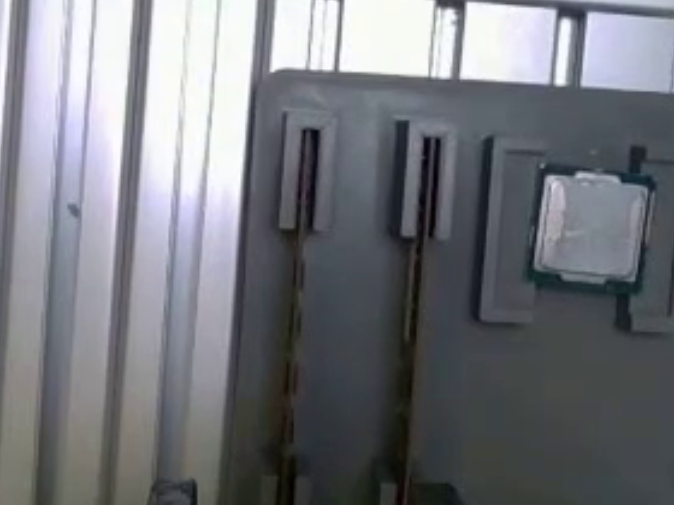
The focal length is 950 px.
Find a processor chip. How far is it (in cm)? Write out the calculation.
Position in the image: (590, 212)
Endpoints: (584, 286), (598, 171)
Size in pixels = √((598 − 584)² + (286 − 171)²) = 116 px
True size ≈ 3.5 cm
Distance from the camera = focal length × true size / size in pixels = 950 × 3.5 / 116 = 28.7 cm
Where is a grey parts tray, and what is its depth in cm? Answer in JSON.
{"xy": [581, 412], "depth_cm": 30.5}
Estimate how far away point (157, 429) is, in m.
0.31
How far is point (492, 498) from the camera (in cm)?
30.6
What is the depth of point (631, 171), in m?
0.29
